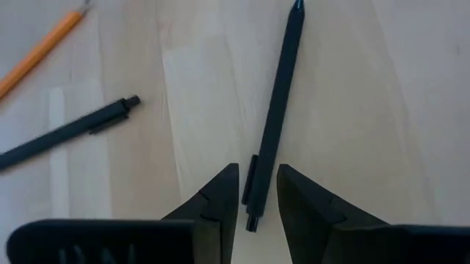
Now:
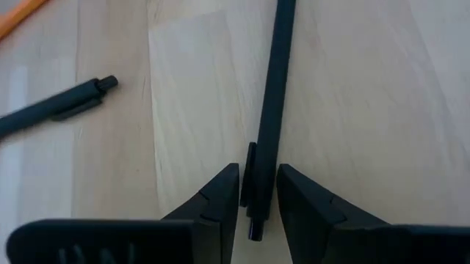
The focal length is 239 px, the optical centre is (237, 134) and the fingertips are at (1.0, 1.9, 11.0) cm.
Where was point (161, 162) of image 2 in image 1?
[180, 165]
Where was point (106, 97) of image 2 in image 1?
[131, 113]
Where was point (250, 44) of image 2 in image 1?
[249, 66]
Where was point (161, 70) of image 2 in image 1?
[175, 89]
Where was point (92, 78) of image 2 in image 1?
[120, 98]
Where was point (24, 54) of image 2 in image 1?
[58, 78]
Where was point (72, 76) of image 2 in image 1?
[100, 96]
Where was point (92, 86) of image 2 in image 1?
[120, 105]
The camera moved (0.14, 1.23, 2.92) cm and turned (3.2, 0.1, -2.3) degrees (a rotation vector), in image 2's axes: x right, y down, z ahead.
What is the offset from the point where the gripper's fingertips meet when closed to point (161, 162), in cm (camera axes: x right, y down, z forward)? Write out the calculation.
In image 1: (180, 165)
Lens distortion: small
With the camera's turn undone = (180, 165) rotated by (-3.2, -0.1, 2.3) degrees = (178, 176)
Disparity in x = 178 - 161 = 17 px
Pixels from centre = 178 - 237 = -59 px
Depth = (focal length * move right - pixels from centre * move ahead) / disparity = (239 * 0.14 - (-59) * 2.92) / 17 = (33.46 - (-172.28)) / 17 = 205.74 / 17 = 12.1 cm
Right of the camera = (x - centre x) * depth / focal length = (161 - 237) * 12.1 / 239 = -3.8 cm
Down from the camera = (y - centre y) * depth / focal length = (162 - 134) * 12.1 / 239 = 1.4 cm
From the fingertips = (right, down, depth) - fingertips = (-3.8, 1.4, 12.1) - (1.0, 1.9, 11.0) = (-4.8, -0.5, 1.1) cm
Between the fingers? maybe
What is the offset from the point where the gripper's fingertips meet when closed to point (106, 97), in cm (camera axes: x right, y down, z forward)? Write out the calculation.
In image 1: (131, 113)
Lens distortion: small
With the camera's turn undone = (131, 113) rotated by (-3.2, -0.1, 2.3) degrees = (132, 122)
Disparity in x = 132 - 106 = 26 px
Pixels from centre = 132 - 237 = -105 px
Depth = (focal length * move right - pixels from centre * move ahead) / disparity = (239 * 0.14 - (-105) * 2.92) / 26 = (33.46 - (-306.6)) / 26 = 340.06 / 26 = 13.1 cm
Right of the camera = (x - centre x) * depth / focal length = (106 - 237) * 13.1 / 239 = -7.2 cm
Down from the camera = (y - centre y) * depth / focal length = (97 - 134) * 13.1 / 239 = -2.0 cm
From the fingertips = (right, down, depth) - fingertips = (-7.2, -2.0, 13.1) - (1.0, 1.9, 11.0) = (-8.2, -3.9, 2.1) cm
Between the fingers? no
